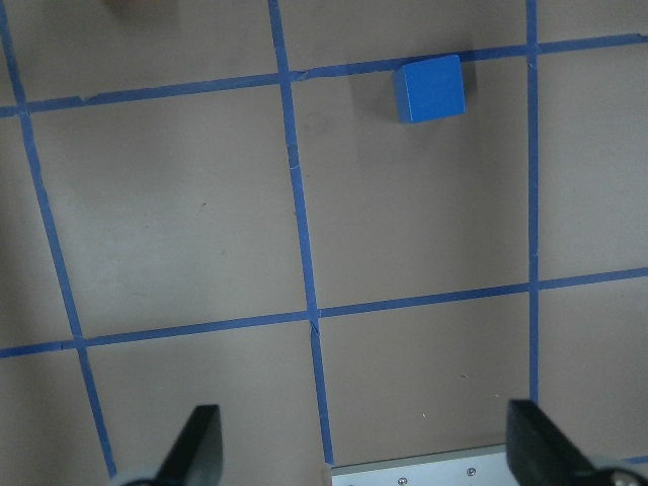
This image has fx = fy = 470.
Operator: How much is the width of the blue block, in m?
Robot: 0.059
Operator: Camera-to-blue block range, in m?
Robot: 0.403
